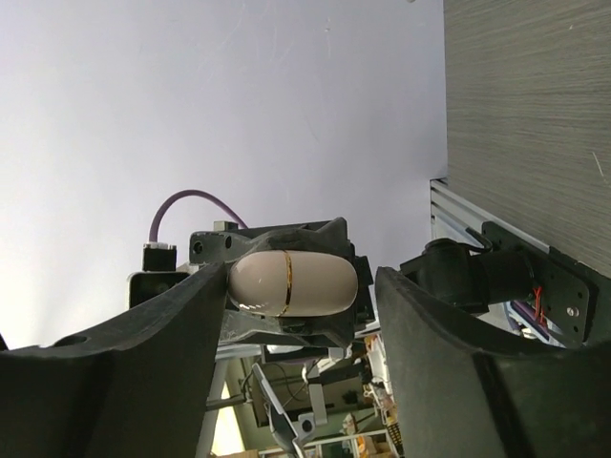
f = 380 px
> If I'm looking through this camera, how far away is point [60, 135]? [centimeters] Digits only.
64.1
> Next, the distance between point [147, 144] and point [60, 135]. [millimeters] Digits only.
146
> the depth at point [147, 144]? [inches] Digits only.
25.9
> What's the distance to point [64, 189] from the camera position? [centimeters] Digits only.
67.4
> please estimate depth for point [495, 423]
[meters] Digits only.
0.060
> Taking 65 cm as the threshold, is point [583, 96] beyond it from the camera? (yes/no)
no
